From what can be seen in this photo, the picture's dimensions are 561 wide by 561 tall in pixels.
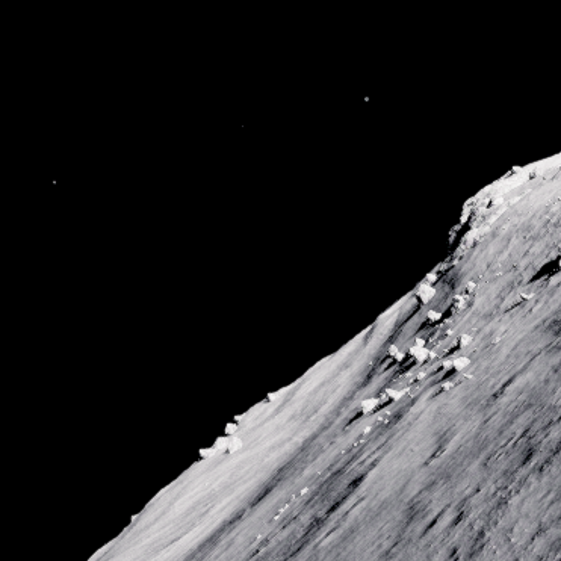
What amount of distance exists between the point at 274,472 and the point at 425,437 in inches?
1754

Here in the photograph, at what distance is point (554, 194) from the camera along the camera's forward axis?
67263 mm

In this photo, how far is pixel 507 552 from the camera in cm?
832

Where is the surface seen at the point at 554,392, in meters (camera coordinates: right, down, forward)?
(8.01, 3.26, 13.58)

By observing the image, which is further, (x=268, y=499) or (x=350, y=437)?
(x=268, y=499)

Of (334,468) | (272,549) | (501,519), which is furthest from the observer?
(334,468)

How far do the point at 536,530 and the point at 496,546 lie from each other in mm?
857

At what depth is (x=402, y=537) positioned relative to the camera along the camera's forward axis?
1232 centimetres

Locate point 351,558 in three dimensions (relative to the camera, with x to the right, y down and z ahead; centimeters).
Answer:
(206, 774, 1368)

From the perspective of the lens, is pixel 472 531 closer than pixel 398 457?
Yes

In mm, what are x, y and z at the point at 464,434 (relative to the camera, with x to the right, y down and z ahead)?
(6382, 5271, 16286)

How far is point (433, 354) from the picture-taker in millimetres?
41543

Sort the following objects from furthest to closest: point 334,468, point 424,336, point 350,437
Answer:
1. point 424,336
2. point 350,437
3. point 334,468

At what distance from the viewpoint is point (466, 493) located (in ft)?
38.8

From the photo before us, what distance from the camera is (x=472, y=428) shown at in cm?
1627

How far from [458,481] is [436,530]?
205 cm

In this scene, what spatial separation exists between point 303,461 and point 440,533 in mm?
37286

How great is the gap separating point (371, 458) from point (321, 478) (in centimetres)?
664

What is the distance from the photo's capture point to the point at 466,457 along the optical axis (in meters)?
14.2

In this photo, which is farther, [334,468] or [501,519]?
[334,468]

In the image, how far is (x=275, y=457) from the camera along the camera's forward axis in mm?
74079

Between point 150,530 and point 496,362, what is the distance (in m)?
72.8

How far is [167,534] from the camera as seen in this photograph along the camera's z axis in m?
68.3
